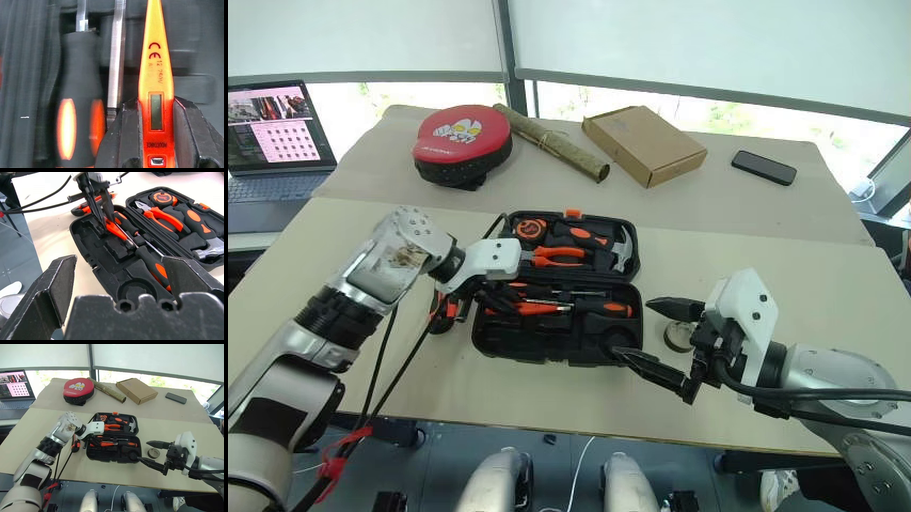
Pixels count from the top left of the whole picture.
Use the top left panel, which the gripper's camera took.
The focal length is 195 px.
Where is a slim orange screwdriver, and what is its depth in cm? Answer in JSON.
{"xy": [154, 88], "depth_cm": 9.3}
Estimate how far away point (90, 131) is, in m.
0.097
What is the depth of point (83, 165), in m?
0.095
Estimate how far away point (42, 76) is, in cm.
10.0
